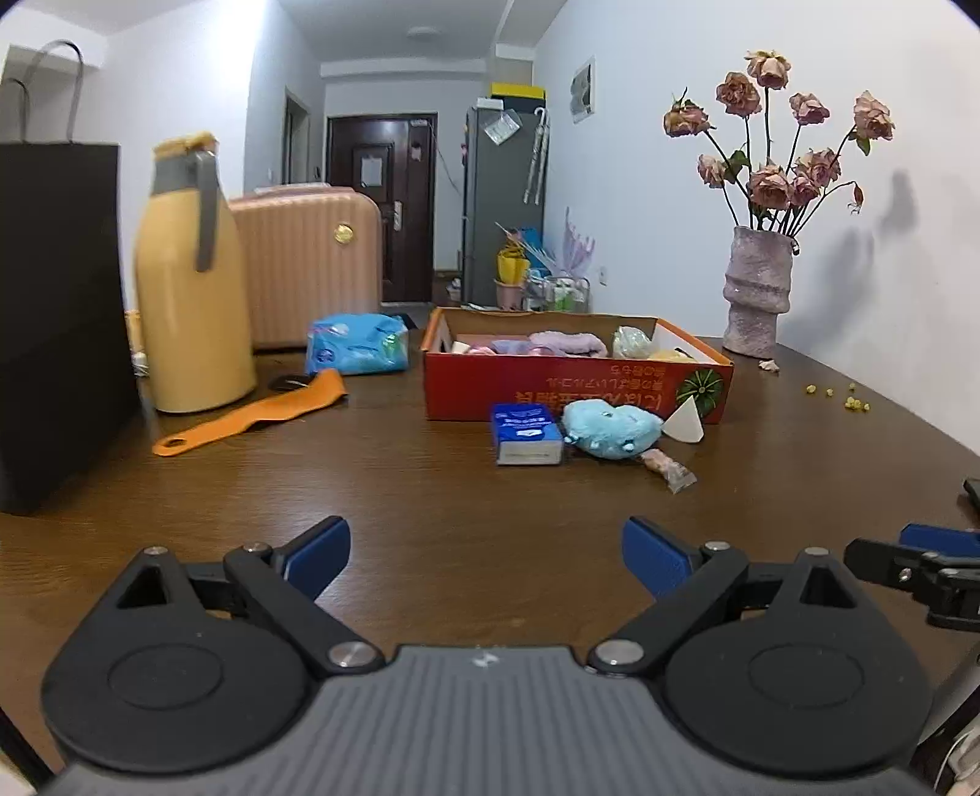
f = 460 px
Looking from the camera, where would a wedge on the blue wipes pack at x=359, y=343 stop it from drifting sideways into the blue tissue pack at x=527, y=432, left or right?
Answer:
right
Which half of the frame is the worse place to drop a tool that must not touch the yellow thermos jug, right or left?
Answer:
left
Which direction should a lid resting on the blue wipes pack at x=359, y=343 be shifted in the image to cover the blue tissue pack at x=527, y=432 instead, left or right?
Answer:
right
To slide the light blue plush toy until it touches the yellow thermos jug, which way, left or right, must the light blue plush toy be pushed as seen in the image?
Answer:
left
